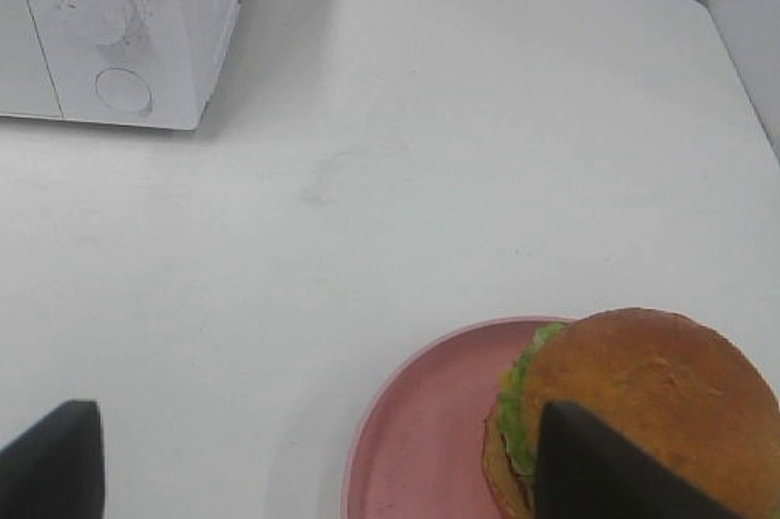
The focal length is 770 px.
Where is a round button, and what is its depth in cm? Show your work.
Position in the image: (122, 90)
Opposite edges: (97, 87), (151, 93)
Span in pixels = √((151 - 97)² + (93 - 87)²) = 54 px
Physical span ≈ 3.5 cm
Depth = focal length · physical span / span in pixels = 770 · 3.5 / 54 = 49.9 cm
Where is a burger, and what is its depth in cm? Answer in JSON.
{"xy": [657, 374], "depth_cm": 25.4}
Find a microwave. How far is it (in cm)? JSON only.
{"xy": [61, 16], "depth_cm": 46.5}
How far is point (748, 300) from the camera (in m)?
0.44
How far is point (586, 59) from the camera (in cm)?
60.3
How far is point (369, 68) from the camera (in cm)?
59.5
